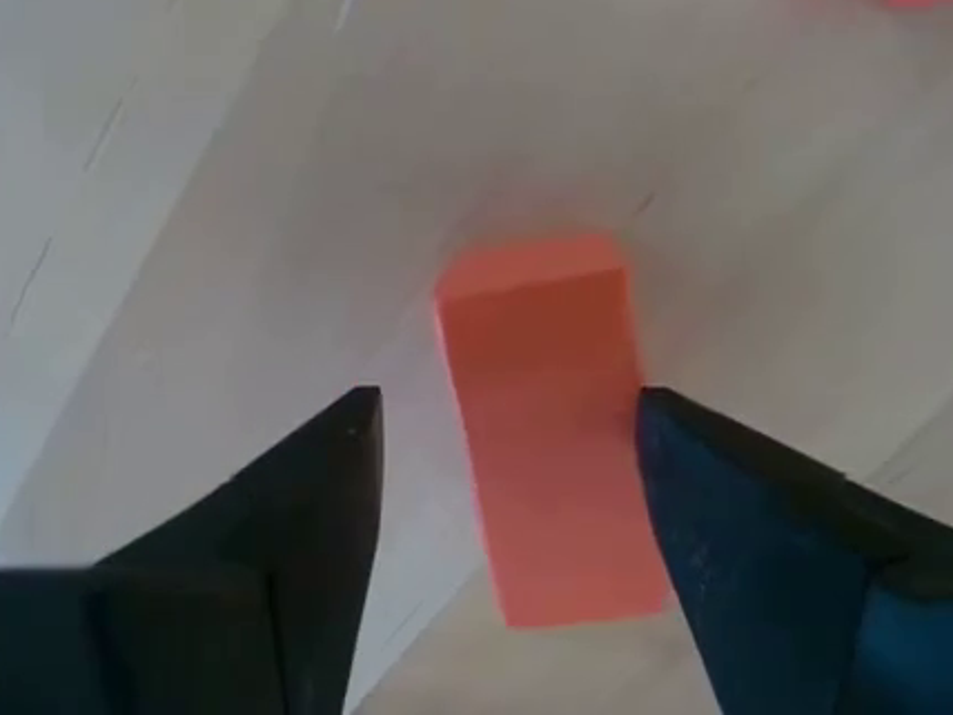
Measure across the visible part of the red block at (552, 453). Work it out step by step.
Real span ≈ 6.7 cm
Endpoints: (526, 239), (574, 624)
Span in the image = √((574 − 526)² + (624 − 239)²) = 388 px
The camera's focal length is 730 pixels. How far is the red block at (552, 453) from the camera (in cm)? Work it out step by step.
Distance from the camera = focal length × real span ÷ span in the image = 730 × 6.7 ÷ 388 = 12.6 cm
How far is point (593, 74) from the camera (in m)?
0.127
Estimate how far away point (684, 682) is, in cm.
15.9
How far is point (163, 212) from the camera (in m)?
0.141
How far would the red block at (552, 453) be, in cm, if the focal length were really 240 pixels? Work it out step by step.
Distance from the camera = focal length × real span ÷ span in the image = 240 × 6.7 ÷ 388 = 4.1 cm
